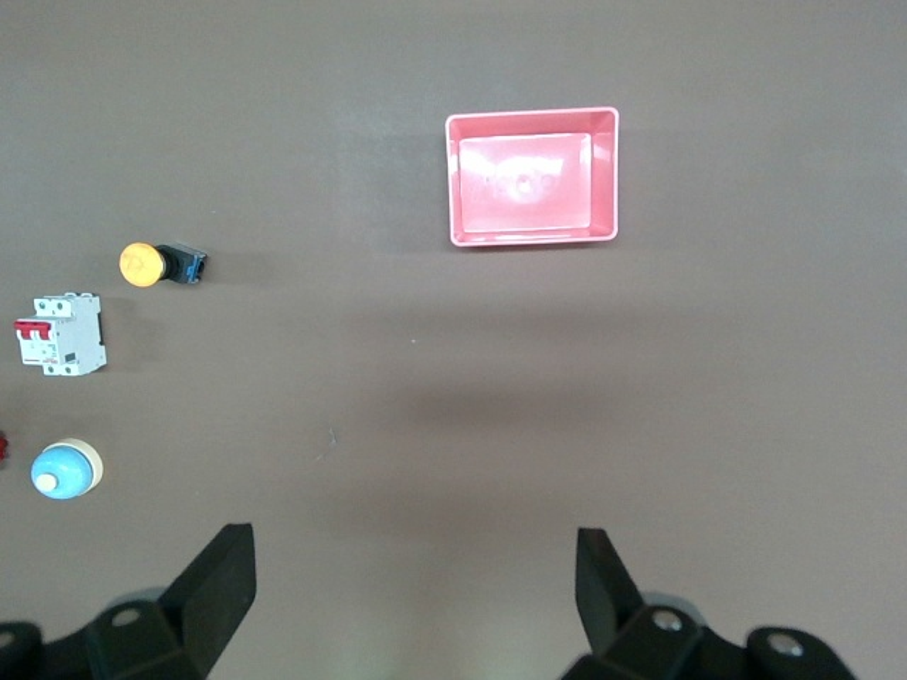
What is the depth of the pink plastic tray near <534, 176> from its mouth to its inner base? around 65 mm
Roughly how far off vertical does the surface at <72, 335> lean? around 1°
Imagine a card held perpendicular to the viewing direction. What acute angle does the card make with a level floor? around 12°
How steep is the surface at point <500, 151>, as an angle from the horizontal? around 4°
